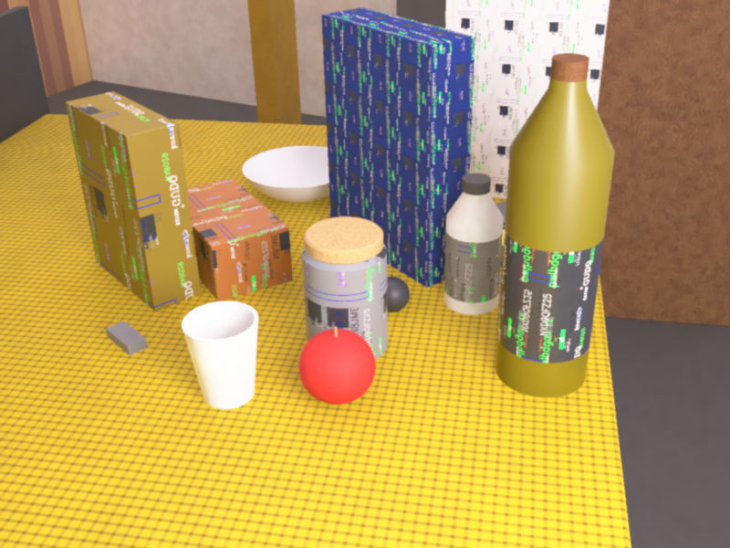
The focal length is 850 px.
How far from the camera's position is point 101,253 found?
103.4 cm

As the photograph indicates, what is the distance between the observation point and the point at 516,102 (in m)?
1.14

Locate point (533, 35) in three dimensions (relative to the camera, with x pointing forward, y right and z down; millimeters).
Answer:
(1089, 216, -307)

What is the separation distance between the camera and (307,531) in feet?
2.17

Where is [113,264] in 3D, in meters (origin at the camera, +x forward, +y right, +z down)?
(1.013, -0.300, -0.011)

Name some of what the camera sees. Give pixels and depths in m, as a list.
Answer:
- bottle (473, 248): 0.897 m
- box (136, 196): 0.887 m
- jar (346, 279): 0.797 m

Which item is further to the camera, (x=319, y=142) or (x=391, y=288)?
(x=319, y=142)

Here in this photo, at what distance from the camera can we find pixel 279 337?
90.4 centimetres

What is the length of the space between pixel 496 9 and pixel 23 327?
0.69 metres

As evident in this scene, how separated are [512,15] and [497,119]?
0.458 ft

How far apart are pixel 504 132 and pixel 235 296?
0.44 meters

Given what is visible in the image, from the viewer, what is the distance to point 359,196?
1048 millimetres

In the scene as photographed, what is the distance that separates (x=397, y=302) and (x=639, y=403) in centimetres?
128.8

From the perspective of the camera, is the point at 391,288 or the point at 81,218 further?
the point at 81,218

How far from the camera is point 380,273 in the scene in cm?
81.4

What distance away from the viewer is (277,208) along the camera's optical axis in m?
1.19

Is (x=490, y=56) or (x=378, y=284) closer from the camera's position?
(x=378, y=284)

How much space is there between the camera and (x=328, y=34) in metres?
0.99
